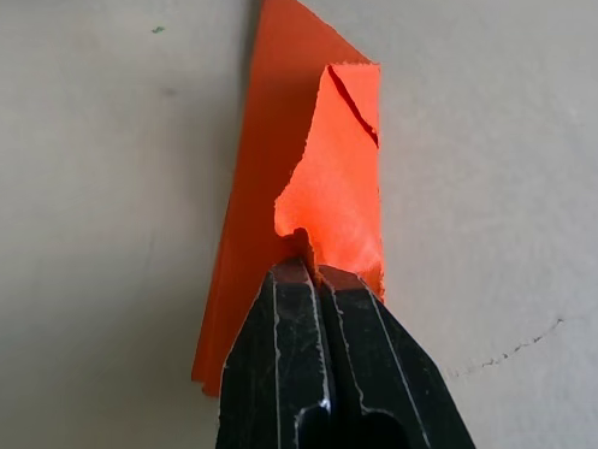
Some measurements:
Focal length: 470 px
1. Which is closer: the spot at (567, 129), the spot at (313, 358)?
spot at (313, 358)
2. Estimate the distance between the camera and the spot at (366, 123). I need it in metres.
0.138
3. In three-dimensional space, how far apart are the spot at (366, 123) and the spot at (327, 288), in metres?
0.067
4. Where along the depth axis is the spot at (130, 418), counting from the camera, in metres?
0.083
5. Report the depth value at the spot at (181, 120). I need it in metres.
0.127
